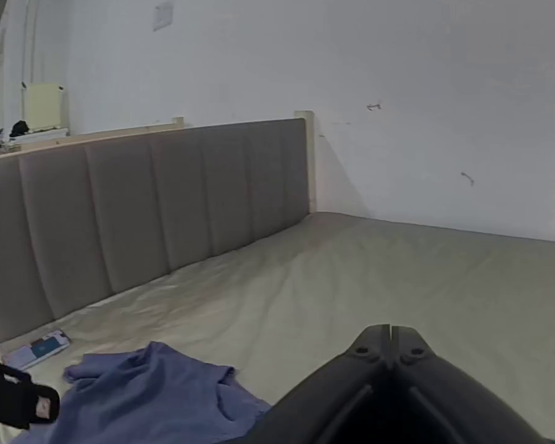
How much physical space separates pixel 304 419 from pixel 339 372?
0.020 m

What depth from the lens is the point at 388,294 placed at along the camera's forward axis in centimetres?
69.9

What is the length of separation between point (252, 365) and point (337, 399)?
0.512m

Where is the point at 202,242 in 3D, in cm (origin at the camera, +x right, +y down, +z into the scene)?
(-21.2, 5.8, 99.3)

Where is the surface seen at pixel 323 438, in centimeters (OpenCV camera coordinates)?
(0.7, 4.6, 6.6)

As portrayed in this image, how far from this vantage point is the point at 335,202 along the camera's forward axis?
4.401 ft

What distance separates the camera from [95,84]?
105.29 inches

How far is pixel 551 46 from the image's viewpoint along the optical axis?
679 mm

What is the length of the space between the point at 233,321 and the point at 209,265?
29.8 centimetres

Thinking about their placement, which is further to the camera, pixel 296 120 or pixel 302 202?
pixel 302 202

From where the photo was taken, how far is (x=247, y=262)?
0.948m

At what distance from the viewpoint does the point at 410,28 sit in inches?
37.53

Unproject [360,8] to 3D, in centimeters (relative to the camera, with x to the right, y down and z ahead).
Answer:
(25.1, -74.0, 105.0)

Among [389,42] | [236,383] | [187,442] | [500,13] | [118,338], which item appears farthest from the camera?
[389,42]

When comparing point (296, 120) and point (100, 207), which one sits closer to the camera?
point (100, 207)

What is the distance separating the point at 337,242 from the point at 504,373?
25.49 inches

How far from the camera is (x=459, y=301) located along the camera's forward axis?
62.5 centimetres

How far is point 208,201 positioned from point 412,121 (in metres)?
0.682

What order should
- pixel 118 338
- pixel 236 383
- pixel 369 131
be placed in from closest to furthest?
pixel 236 383 < pixel 118 338 < pixel 369 131

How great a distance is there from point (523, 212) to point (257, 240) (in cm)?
83.4

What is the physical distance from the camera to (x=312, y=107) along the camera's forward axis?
1298 mm

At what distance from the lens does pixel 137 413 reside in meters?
0.452

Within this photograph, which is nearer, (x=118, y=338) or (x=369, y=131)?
(x=118, y=338)
